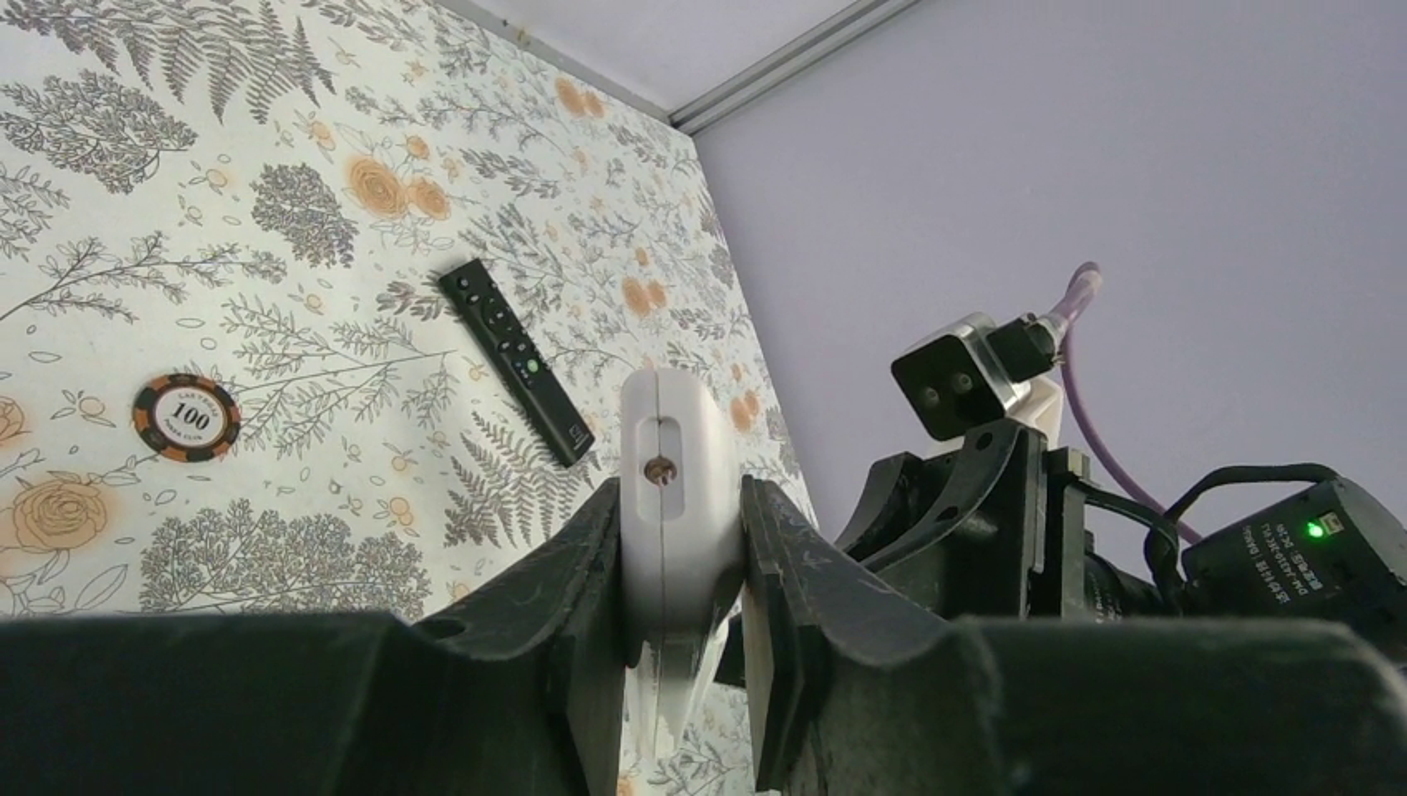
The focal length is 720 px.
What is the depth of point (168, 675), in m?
0.032
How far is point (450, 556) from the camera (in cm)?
39.9
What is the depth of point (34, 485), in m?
0.257
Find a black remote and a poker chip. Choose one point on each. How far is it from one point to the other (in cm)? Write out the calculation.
Black remote: at (513, 360), depth ≈ 47.5 cm
Poker chip: at (186, 417), depth ≈ 30.4 cm
Offset across the image ≈ 10.2 cm
Depth offset = 47.5 - 30.4 = 17.1 cm
Distance = sqrt(offset across the image^2 + depth offset^2) = sqrt(10.2^2 + 17.1^2) = 19.9 cm
